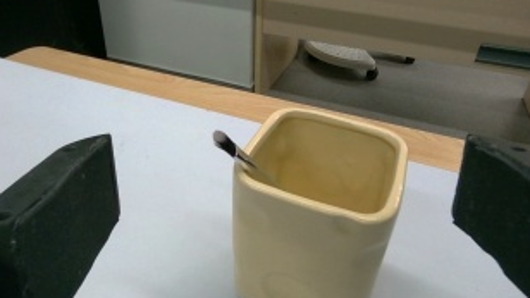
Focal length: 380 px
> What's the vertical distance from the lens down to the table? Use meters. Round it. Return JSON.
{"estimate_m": 0.23}
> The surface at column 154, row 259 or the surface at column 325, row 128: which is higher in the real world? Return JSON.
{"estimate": "surface at column 325, row 128"}
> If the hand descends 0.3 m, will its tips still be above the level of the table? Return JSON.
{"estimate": false}
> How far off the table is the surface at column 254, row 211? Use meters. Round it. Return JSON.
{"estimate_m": 0.09}
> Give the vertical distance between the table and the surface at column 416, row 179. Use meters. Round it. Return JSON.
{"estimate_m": 0.00}
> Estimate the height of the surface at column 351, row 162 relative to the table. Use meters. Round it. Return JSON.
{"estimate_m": 0.08}
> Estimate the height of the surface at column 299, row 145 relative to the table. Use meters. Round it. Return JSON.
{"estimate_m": 0.08}
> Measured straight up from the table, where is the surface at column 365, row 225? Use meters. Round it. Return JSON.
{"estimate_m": 0.11}
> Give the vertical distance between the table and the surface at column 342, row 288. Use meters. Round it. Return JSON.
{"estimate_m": 0.06}
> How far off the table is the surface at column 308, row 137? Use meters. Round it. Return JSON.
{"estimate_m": 0.09}
